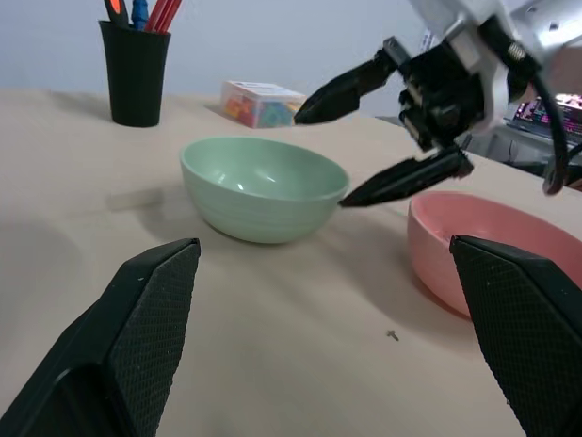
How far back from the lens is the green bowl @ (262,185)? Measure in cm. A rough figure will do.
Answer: 36cm
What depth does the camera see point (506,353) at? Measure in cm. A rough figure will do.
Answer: 8cm
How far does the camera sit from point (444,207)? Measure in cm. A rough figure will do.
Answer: 32cm
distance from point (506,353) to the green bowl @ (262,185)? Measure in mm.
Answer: 303mm
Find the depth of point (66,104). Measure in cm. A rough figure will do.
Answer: 54cm
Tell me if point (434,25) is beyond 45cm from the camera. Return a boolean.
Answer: False
